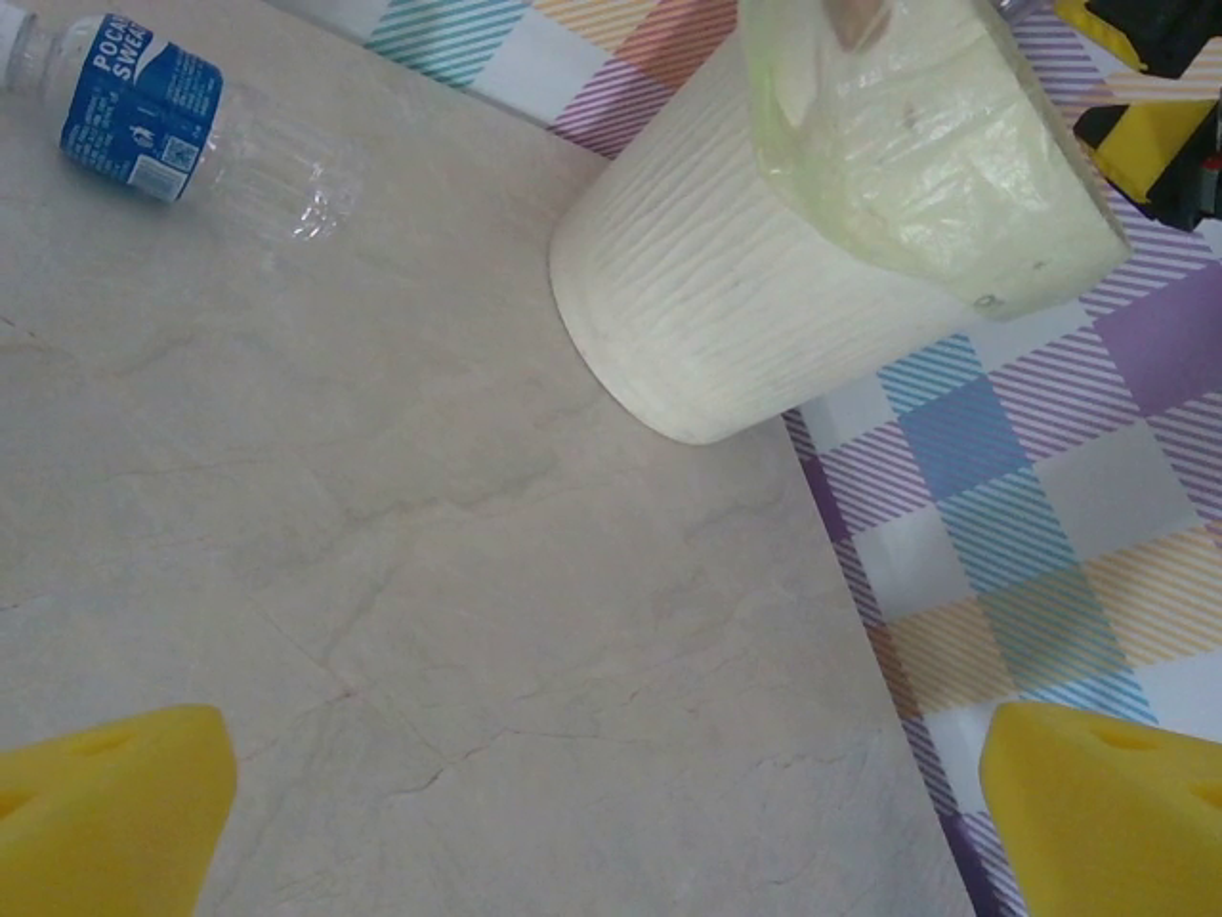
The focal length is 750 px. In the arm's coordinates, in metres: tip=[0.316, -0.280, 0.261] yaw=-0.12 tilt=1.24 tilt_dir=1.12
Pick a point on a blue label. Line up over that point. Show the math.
Blue label: at (163, 115)
Spot straight below the gripper: (79, 915)
Error right in the image: about -0.089 m (measured in the arm's xy plane; from this camera angle, the point appears right of the landing spot)
Error up in the image: about 0.270 m
Image right, in the arm's axes = (cos(yaw), sin(yaw)) = (cos(-0.12), sin(-0.12)) = (0.993, -0.120)
Image up, in the arm's axes = (-sin(yaw), cos(yaw)) = (0.120, 0.993)
Move = error right * image right + error up * image up = -0.089 * (0.993, -0.120) + 0.270 * (0.120, 0.993) = (-0.056, 0.279) m
Target = tip + move = (0.316, -0.280) + (-0.056, 0.279) = (0.260, -0.001) m
Distance to move = sqrt((-0.056)^2 + 0.279^2) = 0.285 m
Lined up before moving (within 0.02 m)? 0.285 >= 0.02, so no
